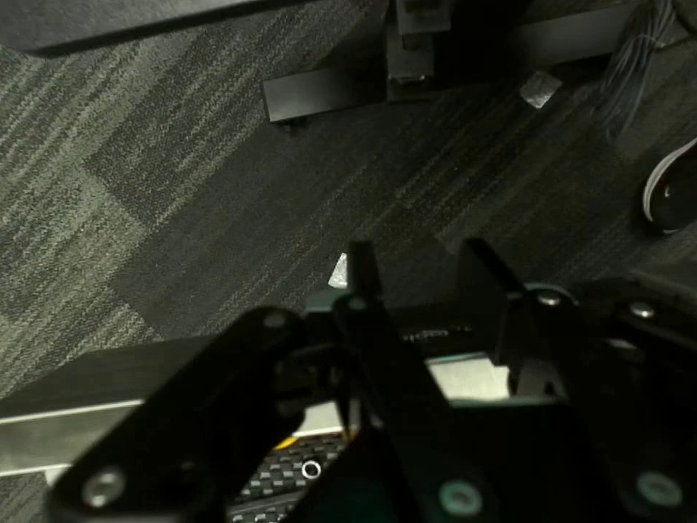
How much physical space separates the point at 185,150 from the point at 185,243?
17.3 cm

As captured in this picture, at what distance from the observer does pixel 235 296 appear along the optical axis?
0.998 m

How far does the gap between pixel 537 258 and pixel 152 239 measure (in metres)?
0.710

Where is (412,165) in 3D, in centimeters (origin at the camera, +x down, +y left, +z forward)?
(-17.3, -11.5, 95.6)

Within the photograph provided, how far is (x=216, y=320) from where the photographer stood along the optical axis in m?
1.004

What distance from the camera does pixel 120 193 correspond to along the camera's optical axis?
1.008m

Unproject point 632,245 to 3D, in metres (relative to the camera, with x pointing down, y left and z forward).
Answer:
(-0.027, -0.492, 0.926)

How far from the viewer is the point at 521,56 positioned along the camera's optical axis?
2.829 feet

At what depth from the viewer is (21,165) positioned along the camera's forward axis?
102.5 cm

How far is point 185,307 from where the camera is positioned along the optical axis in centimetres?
100.9

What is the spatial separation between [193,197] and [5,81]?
42.5 centimetres

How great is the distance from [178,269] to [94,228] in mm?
182

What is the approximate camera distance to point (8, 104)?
1017 millimetres

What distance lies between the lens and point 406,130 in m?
0.955

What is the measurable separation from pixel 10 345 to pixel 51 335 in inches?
3.61

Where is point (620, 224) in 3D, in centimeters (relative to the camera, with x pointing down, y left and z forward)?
(-6.5, -47.0, 92.5)

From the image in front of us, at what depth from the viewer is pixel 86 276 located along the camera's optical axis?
1026 millimetres

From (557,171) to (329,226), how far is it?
1.354 ft
